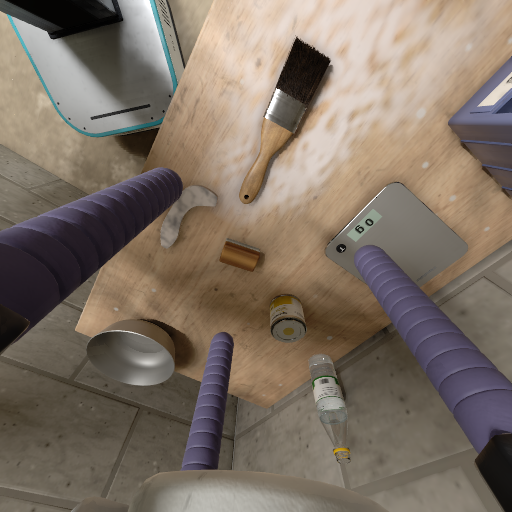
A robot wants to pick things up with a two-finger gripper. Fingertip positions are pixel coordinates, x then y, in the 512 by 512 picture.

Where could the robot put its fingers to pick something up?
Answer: [[218, 256], [262, 248]]

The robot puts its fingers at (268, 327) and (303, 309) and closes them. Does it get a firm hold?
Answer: Yes

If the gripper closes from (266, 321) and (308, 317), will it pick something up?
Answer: Yes

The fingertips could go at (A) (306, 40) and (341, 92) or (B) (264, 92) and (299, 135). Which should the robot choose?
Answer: B

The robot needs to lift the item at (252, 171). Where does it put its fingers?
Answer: [[253, 126], [292, 147]]

